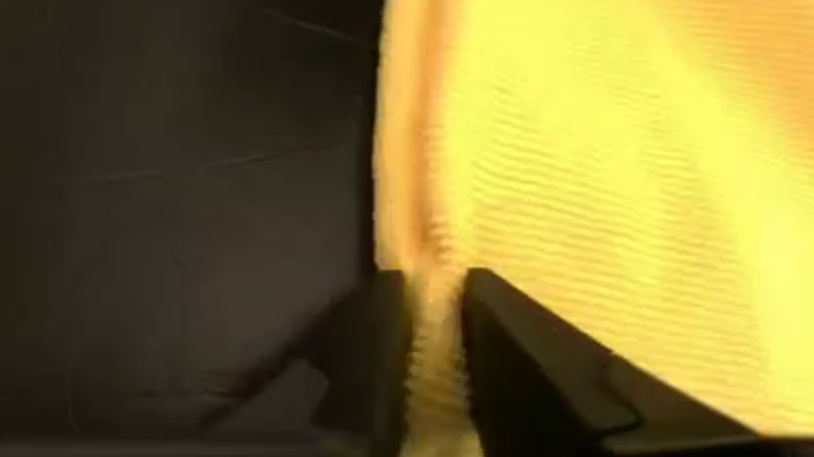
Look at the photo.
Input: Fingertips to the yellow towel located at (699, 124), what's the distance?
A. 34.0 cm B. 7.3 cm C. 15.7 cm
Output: B
